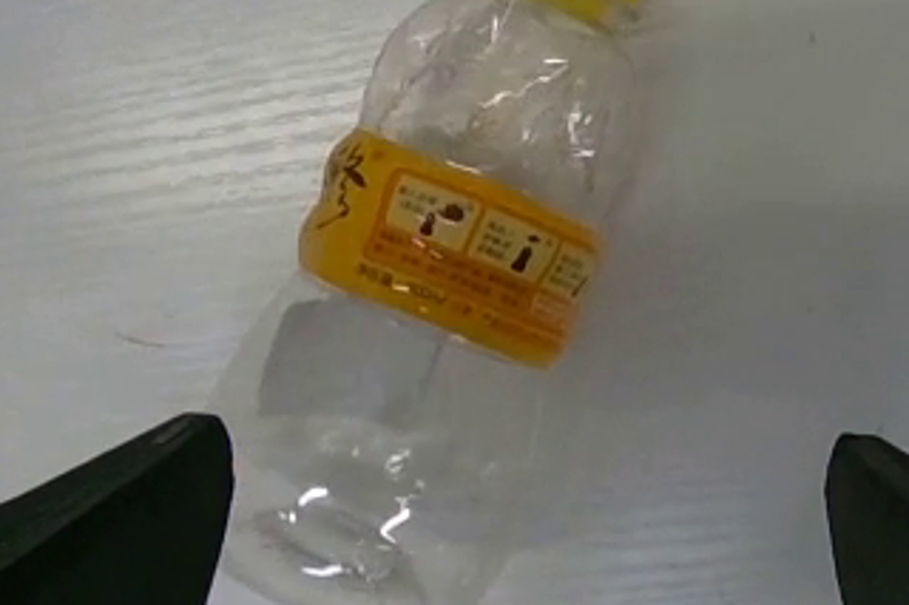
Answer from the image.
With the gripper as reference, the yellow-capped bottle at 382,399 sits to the left.
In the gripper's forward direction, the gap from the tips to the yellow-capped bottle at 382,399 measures 2.7 inches.
